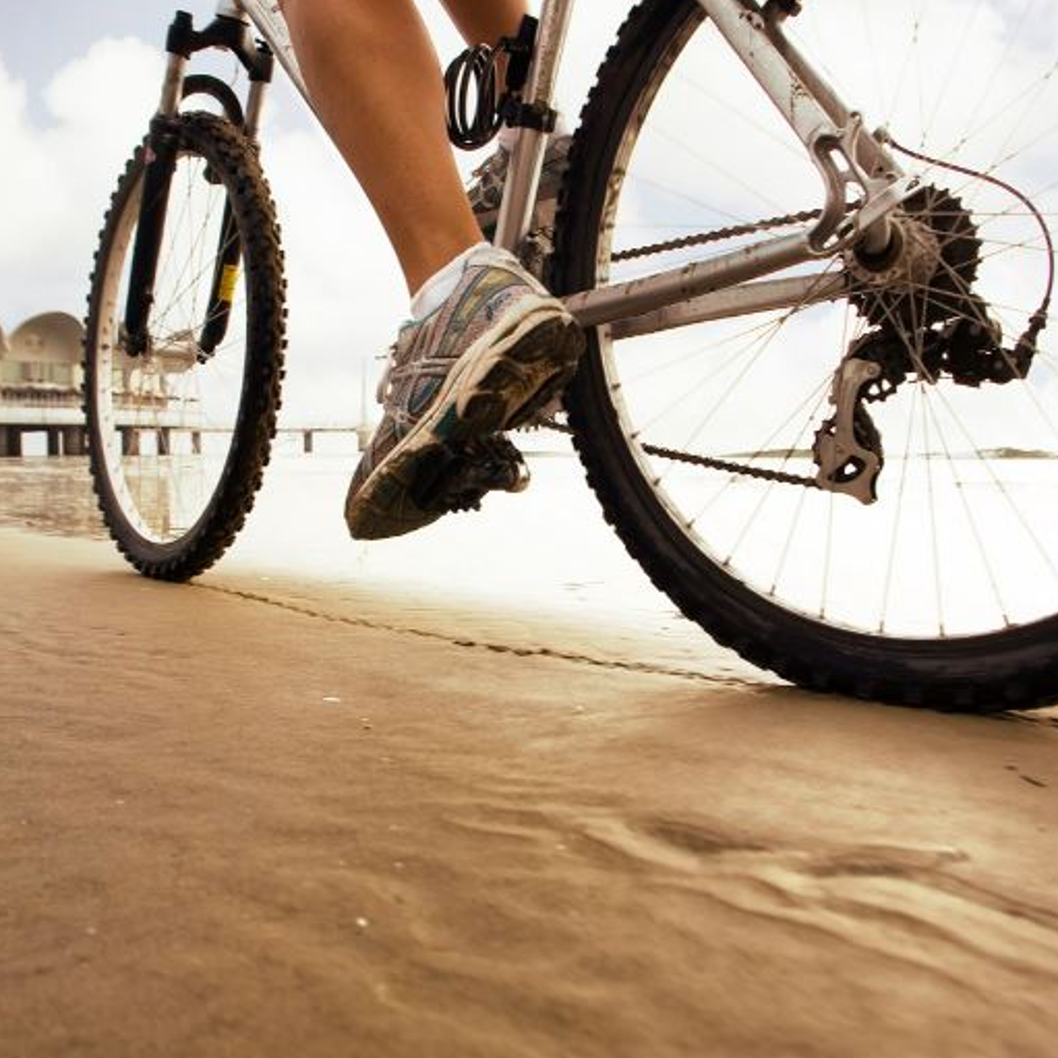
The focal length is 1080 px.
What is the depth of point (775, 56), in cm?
81.3
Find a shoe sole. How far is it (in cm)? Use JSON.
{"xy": [471, 415], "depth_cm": 77.9}
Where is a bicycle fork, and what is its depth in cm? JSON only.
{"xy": [162, 181], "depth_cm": 145.9}
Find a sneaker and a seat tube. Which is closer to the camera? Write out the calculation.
Sneaker: at (460, 396), depth ≈ 76.7 cm
Seat tube: at (547, 46), depth ≈ 98.7 cm
Compare the depths: 76.7 < 98.7
Closer to the camera: sneaker
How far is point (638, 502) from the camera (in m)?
0.92
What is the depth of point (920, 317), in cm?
80.1
